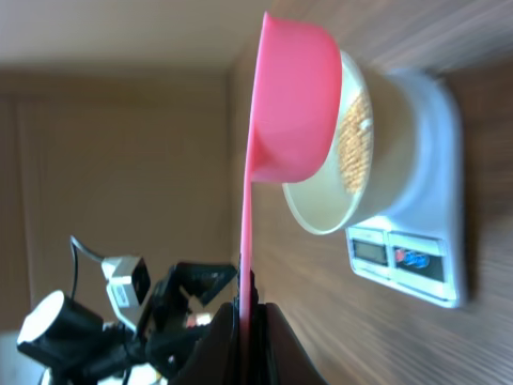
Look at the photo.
Would the gripper still be short of the display at pixel x=369, y=251 after advancing 0.12 m in the direction it points?
=> yes
How far ahead along the tool axis is the white kitchen scale at pixel x=405, y=244 from the TCP? [meters] Tell me briefly.
=> 0.210 m from the fingertips.
Side of the display at pixel x=369, y=251 with respect to the end effector: left or right? Tell me briefly.
=> From what I can see, right.
Tell me the sideways distance I'd have to cover to line up with the white kitchen scale at pixel x=405, y=244. [meters] Tell me briefly.
=> Should be 0.147 m to the right.
